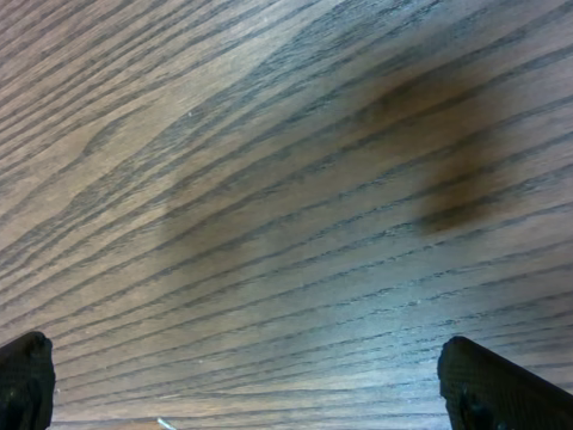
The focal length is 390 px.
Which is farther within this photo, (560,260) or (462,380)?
(560,260)

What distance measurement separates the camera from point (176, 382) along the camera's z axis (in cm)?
17.1

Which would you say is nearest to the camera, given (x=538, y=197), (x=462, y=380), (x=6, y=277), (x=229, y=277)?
(x=462, y=380)

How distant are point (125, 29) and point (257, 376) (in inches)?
5.42

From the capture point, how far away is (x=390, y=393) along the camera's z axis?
147 mm

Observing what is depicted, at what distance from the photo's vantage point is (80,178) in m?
0.144

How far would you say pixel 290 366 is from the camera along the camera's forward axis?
0.153 m

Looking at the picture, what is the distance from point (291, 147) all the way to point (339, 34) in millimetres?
35

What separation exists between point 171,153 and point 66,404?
15.8 centimetres

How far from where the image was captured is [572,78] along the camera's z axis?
0.101 metres

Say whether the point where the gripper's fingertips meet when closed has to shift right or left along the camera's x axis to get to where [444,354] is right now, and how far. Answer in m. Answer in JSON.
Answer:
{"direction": "right", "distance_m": 0.047}

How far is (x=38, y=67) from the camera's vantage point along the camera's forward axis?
0.131 m

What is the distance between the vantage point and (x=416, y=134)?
113 mm

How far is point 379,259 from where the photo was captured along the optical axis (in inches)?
5.07

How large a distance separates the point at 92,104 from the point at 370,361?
136 millimetres

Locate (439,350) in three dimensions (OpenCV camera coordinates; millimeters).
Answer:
(52, 46, 136)

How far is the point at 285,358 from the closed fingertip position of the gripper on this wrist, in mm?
62

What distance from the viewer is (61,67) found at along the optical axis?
5.09 inches

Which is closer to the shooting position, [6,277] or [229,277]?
[229,277]

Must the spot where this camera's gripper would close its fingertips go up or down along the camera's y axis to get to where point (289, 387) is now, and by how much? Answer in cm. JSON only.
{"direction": "down", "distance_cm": 3.5}

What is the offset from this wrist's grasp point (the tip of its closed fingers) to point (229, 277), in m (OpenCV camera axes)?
(-0.014, -0.011, 0.050)

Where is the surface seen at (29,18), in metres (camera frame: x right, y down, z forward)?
(-0.089, -0.068, 0.125)

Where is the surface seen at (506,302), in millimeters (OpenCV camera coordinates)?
(68, 27, 125)

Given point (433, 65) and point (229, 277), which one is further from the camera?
point (229, 277)

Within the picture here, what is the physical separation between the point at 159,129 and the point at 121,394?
0.134 meters

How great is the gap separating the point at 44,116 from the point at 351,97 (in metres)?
0.112

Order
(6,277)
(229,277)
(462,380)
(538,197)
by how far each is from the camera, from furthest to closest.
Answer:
(6,277) > (229,277) > (538,197) > (462,380)
